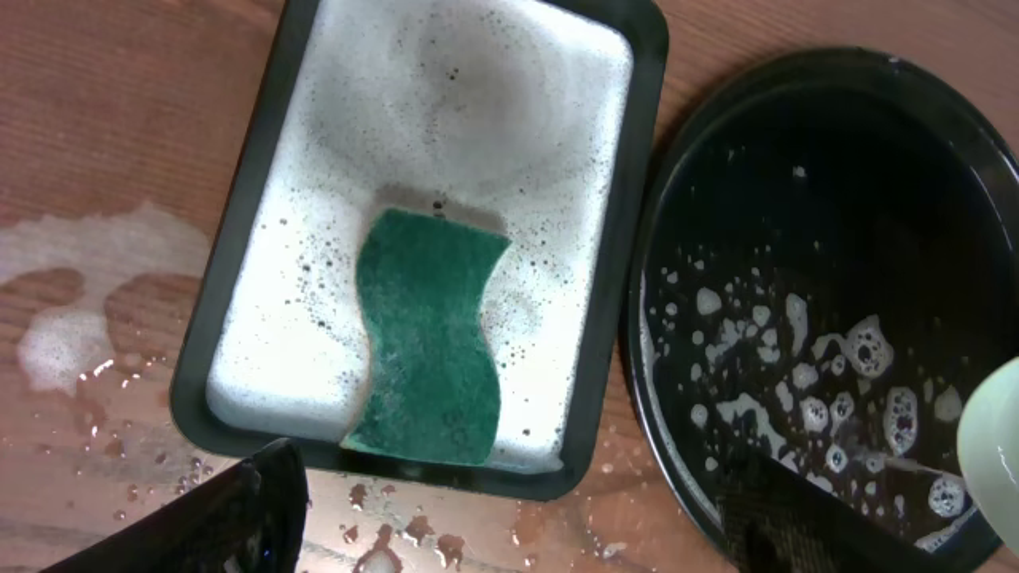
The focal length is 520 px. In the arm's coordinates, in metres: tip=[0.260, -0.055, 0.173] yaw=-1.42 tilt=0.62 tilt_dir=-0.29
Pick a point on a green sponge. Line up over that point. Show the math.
Green sponge: at (425, 344)
Where the gripper would land: (416, 390)
Error right in the image ≈ 0.004 m
Error up in the image ≈ 0.022 m
Image right, in the arm's axes = (cos(yaw), sin(yaw)) = (cos(-1.42), sin(-1.42)) = (0.150, -0.989)
Image up, in the arm's axes = (-sin(yaw), cos(yaw)) = (0.989, 0.150)
Move = error right × image right + error up × image up = 0.004 × (0.150, -0.989) + 0.022 × (0.989, 0.150) = (0.022, -0.001) m
Target = tip + move = (0.260, -0.055) + (0.022, -0.001) = (0.282, -0.056) m
Distance to move = √(0.022² + (-0.001)²) = 0.022 m
Lined up to begin with (within 0.02 m)? 0.022 ≥ 0.02, so no
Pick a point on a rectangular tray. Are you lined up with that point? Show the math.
Rectangular tray: at (628, 190)
Where the gripper would land: (416, 390)
Error right in the image ≈ 0.118 m
Error up in the image ≈ 0.109 m
Image right, in the arm's axes = (cos(yaw), sin(yaw)) = (cos(-1.42), sin(-1.42)) = (0.150, -0.989)
Image up, in the arm's axes = (-sin(yaw), cos(yaw)) = (0.989, 0.150)
Move = error right × image right + error up × image up = 0.118 × (0.150, -0.989) + 0.109 × (0.989, 0.150) = (0.126, -0.100) m
Target = tip + move = (0.260, -0.055) + (0.126, -0.100) = (0.386, -0.155) m
Distance to move = √(0.126² + (-0.100)²) = 0.161 m
Lined up (within 0.02 m)? 0.161 ≥ 0.02, so no
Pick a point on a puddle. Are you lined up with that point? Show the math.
Puddle: at (80, 311)
Where the gripper would land: (416, 390)
Error right in the image ≈ -0.147 m
Error up in the image ≈ 0.035 m
Image right, in the arm's axes = (cos(yaw), sin(yaw)) = (cos(-1.42), sin(-1.42)) = (0.150, -0.989)
Image up, in the arm's axes = (-sin(yaw), cos(yaw)) = (0.989, 0.150)
Move = error right × image right + error up × image up = -0.147 × (0.150, -0.989) + 0.035 × (0.989, 0.150) = (0.013, 0.151) m
Target = tip + move = (0.260, -0.055) + (0.013, 0.151) = (0.273, 0.096) m
Distance to move = √(0.013² + 0.151²) = 0.152 m
Lined up (within 0.02 m)? 0.152 ≥ 0.02, so no
